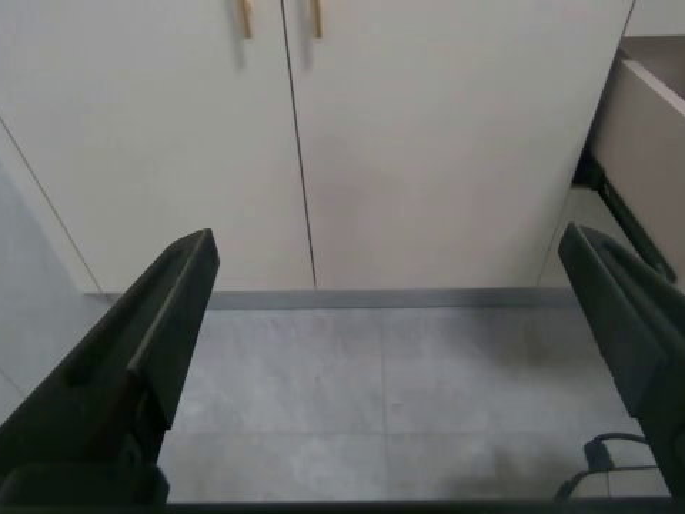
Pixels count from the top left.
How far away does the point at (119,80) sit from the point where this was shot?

Looks like 61.2 cm.

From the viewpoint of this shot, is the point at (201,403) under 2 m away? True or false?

True.

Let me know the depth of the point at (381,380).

Approximately 87.6 cm.

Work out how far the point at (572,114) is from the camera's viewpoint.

63.6 cm, roughly.

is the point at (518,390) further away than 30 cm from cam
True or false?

True.

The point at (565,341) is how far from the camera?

The depth is 91.3 cm.

